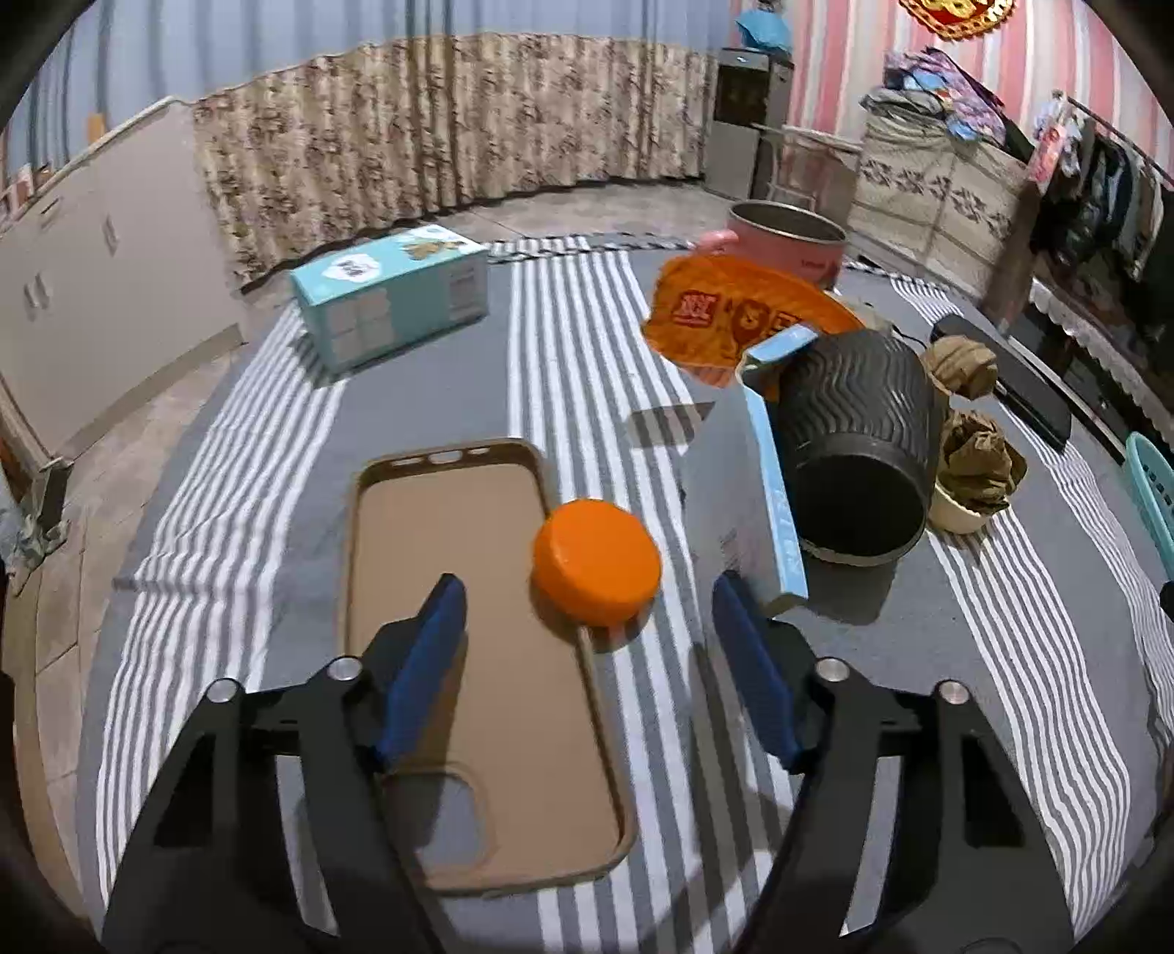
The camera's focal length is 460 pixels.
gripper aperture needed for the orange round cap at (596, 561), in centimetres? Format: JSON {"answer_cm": 3.9}
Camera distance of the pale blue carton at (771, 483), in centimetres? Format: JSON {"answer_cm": 10.9}
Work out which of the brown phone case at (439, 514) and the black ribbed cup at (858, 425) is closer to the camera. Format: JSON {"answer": "black ribbed cup"}
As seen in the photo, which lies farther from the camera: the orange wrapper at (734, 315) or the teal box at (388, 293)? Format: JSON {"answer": "teal box"}
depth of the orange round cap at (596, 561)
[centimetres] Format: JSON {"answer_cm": 12.4}
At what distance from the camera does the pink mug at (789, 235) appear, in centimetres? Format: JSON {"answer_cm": 20.6}
